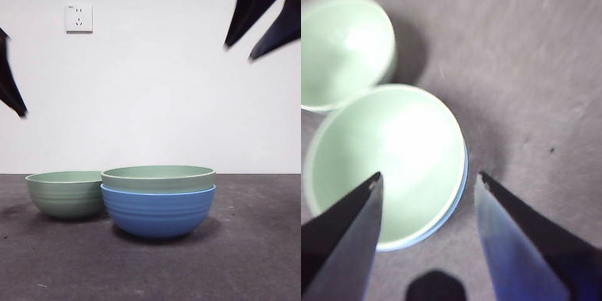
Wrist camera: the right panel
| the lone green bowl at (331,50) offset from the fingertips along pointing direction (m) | 0.294 |
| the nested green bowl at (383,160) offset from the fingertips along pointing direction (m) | 0.194 |
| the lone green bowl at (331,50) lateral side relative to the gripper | left |
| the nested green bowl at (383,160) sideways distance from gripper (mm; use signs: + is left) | 46 |
